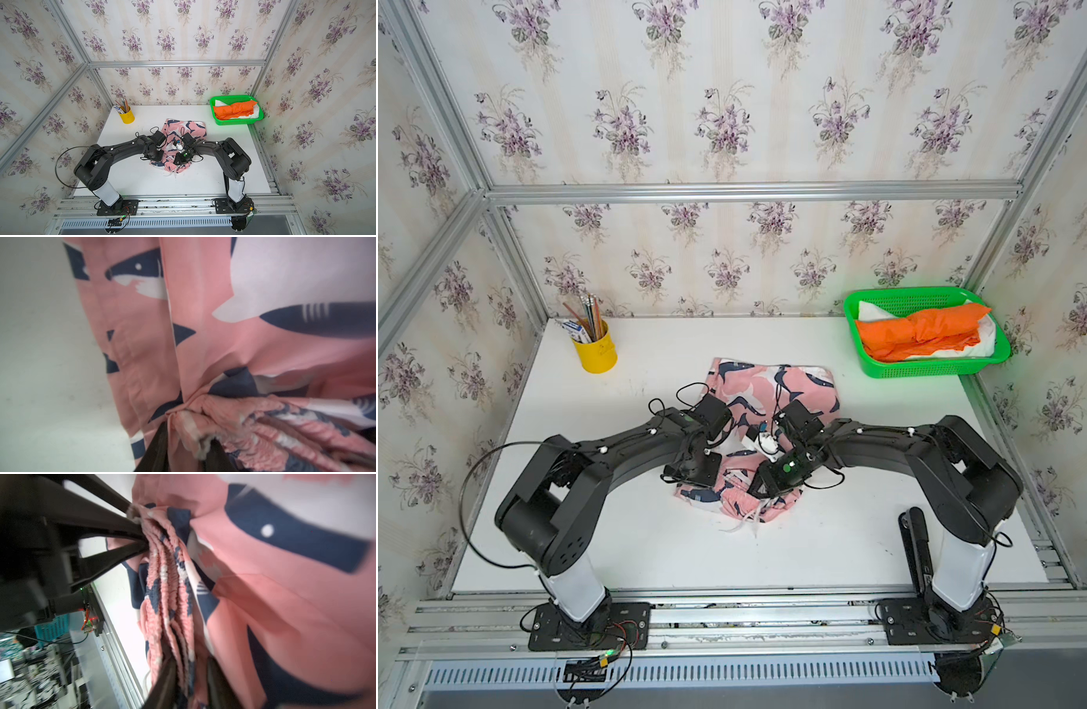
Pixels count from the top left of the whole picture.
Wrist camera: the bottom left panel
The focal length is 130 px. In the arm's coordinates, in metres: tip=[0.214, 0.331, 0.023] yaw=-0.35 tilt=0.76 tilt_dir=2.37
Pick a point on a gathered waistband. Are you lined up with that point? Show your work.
Gathered waistband: pixel (167, 580)
Going straight down, the gripper lands at: (204, 652)
Error right in the picture ≈ -0.014 m
Error up in the picture ≈ 0.058 m
Picture right, in the arm's axes = (cos(yaw), sin(yaw)) = (cos(-0.35), sin(-0.35)) = (0.939, -0.343)
Picture up, in the arm's axes = (-sin(yaw), cos(yaw)) = (0.343, 0.939)
Move = error right · picture right + error up · picture up = -0.014 · (0.939, -0.343) + 0.058 · (0.343, 0.939) = (0.007, 0.059) m
Goal = tip + move = (0.214, 0.331) + (0.007, 0.059) = (0.221, 0.390) m
Distance to move = √(0.007² + 0.059²) = 0.059 m
Lined up (within 0.02 m)? 0.059 ≥ 0.02, so no
